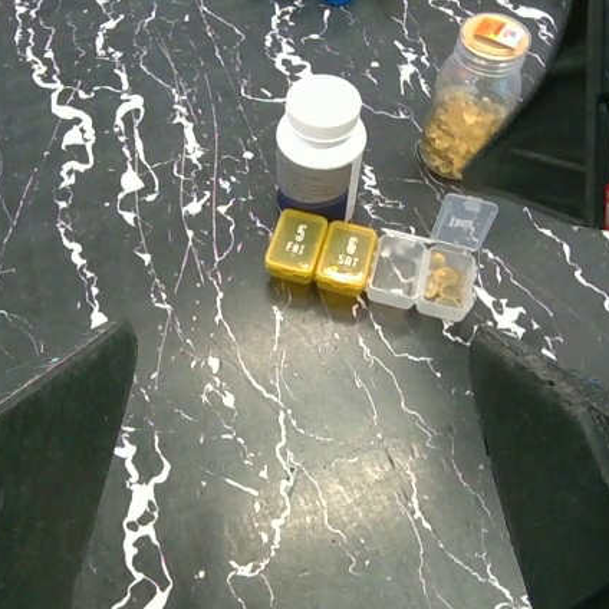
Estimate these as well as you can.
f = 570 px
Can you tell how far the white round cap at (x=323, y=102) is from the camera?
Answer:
About 29.1 centimeters.
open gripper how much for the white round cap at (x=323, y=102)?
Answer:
Looks like 3.8 centimeters.
